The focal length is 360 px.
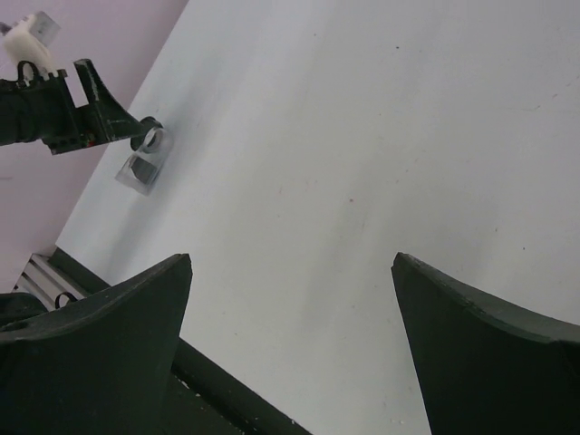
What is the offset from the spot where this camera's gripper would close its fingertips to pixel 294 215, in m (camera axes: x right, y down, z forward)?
(0.002, -0.023, 0.306)

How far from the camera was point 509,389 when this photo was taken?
0.228ft

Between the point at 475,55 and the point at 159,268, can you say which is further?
the point at 475,55

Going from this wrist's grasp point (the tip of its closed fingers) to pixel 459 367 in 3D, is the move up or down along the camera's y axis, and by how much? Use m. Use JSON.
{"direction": "down", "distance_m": 0.021}

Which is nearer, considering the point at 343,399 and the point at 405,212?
the point at 343,399

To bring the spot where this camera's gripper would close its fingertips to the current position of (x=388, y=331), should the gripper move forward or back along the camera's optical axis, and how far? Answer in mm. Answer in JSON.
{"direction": "forward", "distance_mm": 203}

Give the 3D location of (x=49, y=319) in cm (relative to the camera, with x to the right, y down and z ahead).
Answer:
(-5.7, 2.3, 8.1)

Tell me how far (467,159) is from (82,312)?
1.254 ft

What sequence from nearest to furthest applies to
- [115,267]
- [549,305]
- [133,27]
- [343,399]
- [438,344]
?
[438,344] → [549,305] → [343,399] → [115,267] → [133,27]

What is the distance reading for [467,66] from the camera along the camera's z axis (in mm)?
411

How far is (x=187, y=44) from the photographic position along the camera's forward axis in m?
0.734

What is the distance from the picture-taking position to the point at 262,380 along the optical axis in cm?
39.9

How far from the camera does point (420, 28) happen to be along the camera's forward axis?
1.513 feet

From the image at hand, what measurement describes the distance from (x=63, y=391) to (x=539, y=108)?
437mm

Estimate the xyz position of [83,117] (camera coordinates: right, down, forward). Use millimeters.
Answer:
(-268, -131, 447)

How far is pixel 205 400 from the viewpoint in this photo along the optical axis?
1.401ft

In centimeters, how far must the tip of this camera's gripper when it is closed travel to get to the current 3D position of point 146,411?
7.4

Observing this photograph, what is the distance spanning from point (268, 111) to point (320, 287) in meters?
0.289

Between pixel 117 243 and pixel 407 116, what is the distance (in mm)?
512

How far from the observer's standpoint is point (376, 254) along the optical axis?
0.386 metres

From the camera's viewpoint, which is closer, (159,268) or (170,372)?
(159,268)

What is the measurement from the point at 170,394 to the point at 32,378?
1.469 feet

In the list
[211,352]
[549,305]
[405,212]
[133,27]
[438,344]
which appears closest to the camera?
[438,344]

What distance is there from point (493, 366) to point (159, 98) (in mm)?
767

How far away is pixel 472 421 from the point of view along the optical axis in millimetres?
85

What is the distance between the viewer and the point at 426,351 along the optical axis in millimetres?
113

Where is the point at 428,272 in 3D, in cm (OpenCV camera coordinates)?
(4.4, 1.7, 11.7)
